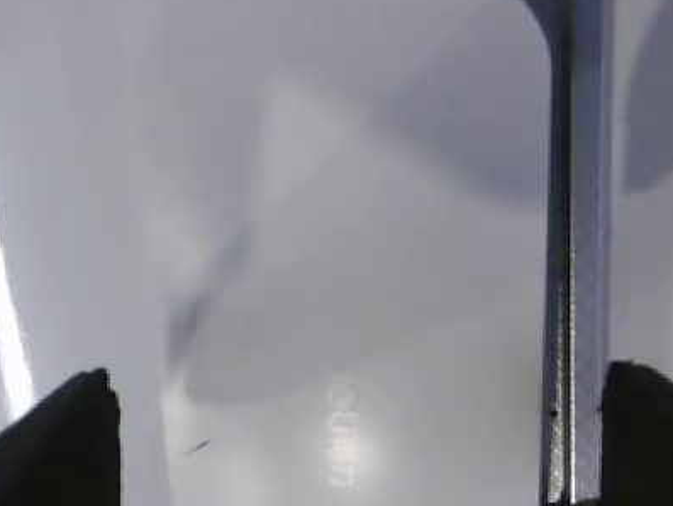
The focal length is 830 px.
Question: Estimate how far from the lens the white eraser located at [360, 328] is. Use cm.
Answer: about 15.9 cm

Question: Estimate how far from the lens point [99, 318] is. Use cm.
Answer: about 20.8 cm

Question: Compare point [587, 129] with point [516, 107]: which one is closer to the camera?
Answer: point [516, 107]

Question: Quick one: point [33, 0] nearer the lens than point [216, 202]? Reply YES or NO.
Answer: NO

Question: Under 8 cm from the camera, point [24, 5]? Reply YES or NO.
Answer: NO

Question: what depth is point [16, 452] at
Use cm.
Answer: about 9.4 cm

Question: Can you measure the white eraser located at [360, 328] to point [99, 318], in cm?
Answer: about 8.0 cm

